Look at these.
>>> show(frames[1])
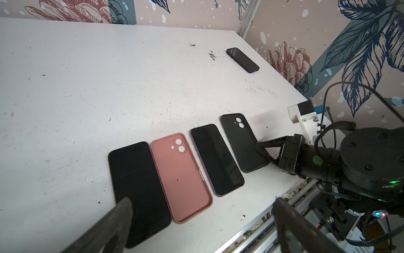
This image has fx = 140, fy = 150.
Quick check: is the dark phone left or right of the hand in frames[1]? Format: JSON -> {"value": "left"}
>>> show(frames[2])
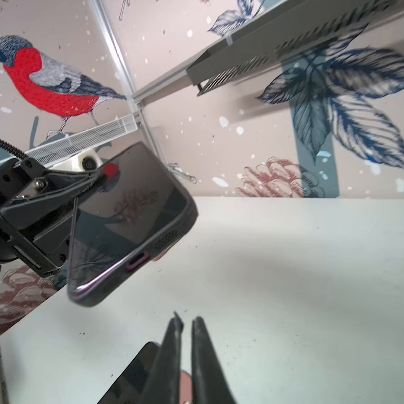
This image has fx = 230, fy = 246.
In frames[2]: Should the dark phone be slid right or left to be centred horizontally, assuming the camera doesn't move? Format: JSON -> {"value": "right"}
